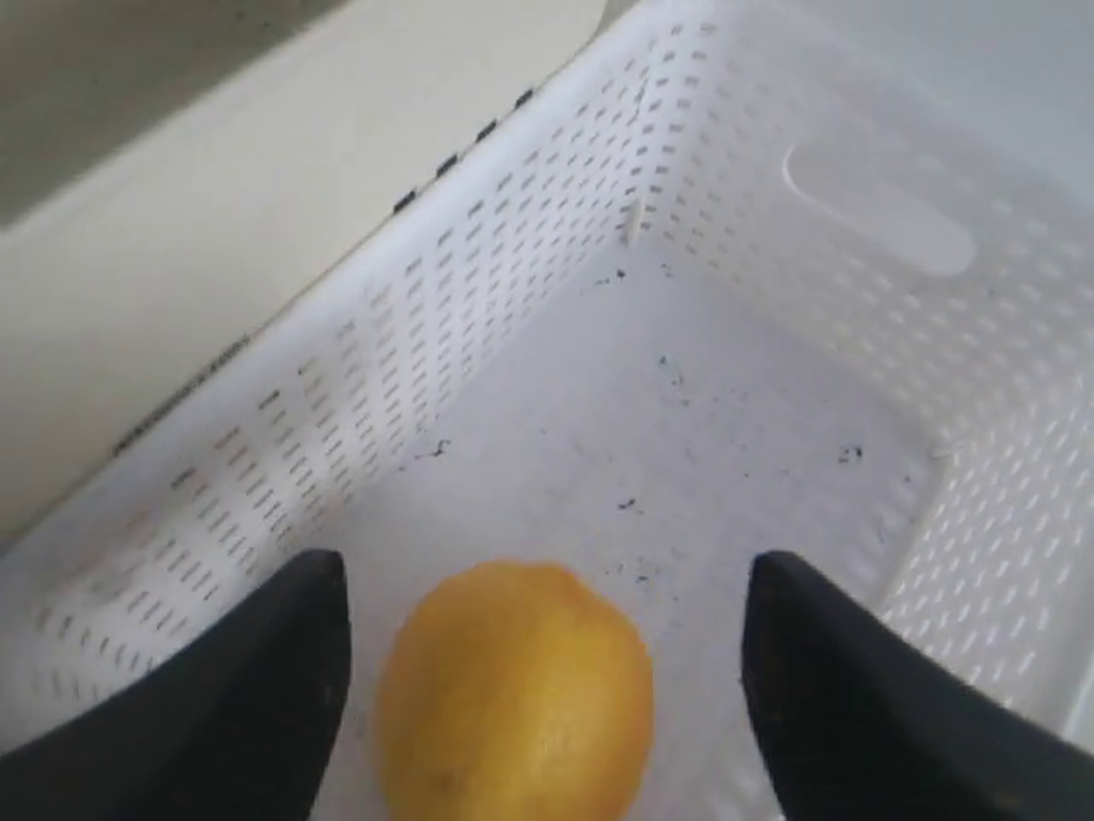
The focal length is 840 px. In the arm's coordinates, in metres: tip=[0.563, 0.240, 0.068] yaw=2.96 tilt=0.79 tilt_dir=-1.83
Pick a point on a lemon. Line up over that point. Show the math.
Lemon: at (515, 702)
Going straight down, the gripper lands at: (525, 653)
Gap right in the picture ≈ -0.002 m
Gap up in the picture ≈ -0.008 m
Picture right, in the arm's axes = (cos(yaw), sin(yaw)) = (cos(2.96), sin(2.96)) = (-0.984, 0.181)
Picture up, in the arm's axes = (-sin(yaw), cos(yaw)) = (-0.181, -0.984)
Move = gap right * picture right + gap up * picture up = -0.002 * (-0.984, 0.181) + (-0.008) * (-0.181, -0.984) = (0.003, 0.008) m
Target = tip + move = (0.563, 0.240) + (0.003, 0.008) = (0.566, 0.248) m
Length of the move = sqrt(0.003^2 + 0.008^2) = 0.009 m
Lined up already (within 0.02 m)? 0.009 < 0.02, so yes
